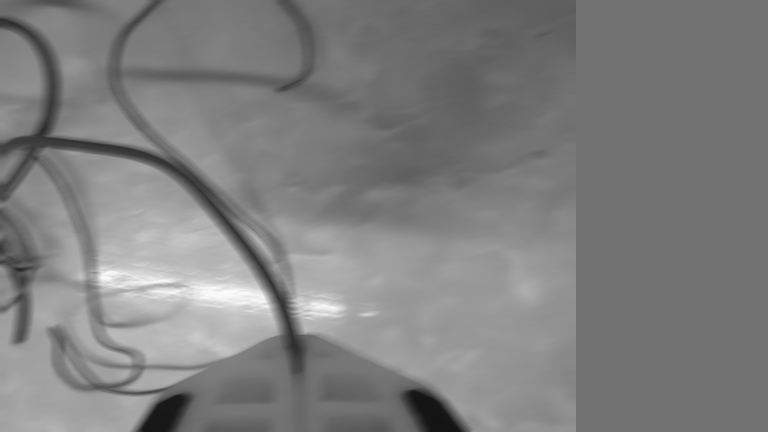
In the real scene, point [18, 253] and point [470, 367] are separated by 0.206 metres, point to point.
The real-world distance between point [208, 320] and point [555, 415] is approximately 0.165 metres.
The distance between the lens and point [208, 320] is 0.156 metres.
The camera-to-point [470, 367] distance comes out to 0.156 metres.
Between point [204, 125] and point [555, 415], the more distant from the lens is point [555, 415].
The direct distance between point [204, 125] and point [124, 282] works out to 0.078 metres.
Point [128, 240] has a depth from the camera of 0.148 metres.
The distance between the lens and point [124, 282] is 0.153 metres.
